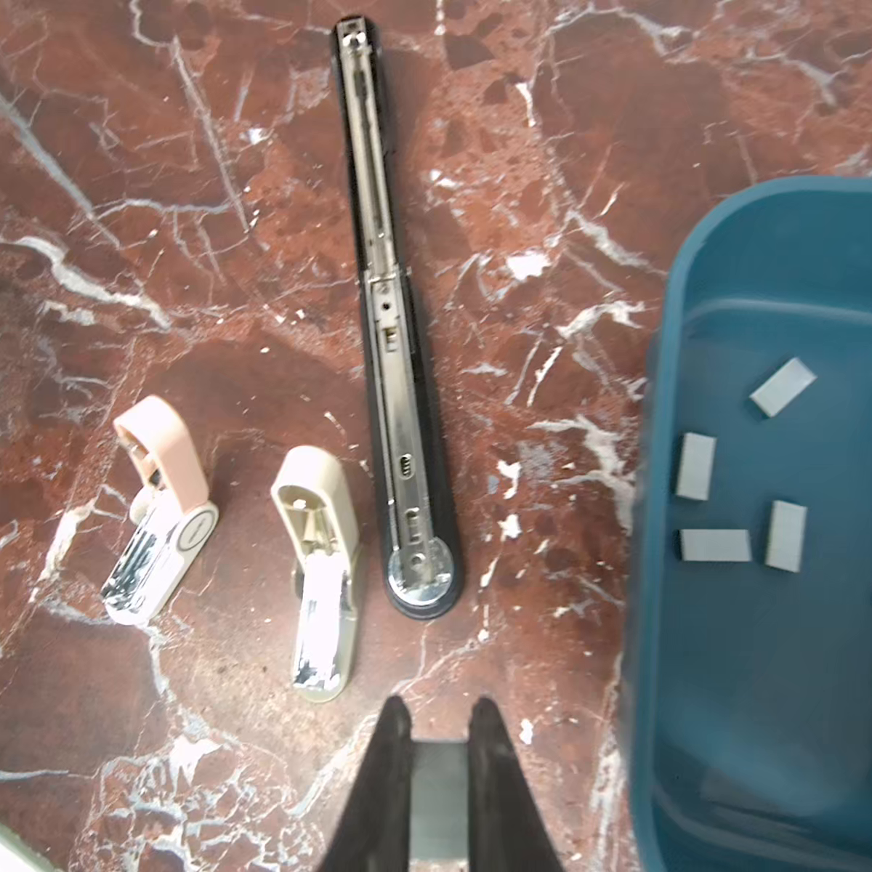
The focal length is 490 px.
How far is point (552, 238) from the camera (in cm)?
25.5
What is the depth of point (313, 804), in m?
0.215
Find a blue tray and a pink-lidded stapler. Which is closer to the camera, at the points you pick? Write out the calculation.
Blue tray: at (831, 743), depth: about 19.7 cm
Pink-lidded stapler: at (172, 510), depth: about 22.0 cm
Comparison: 19.7 < 22.0
Answer: blue tray
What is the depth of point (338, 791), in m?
0.215
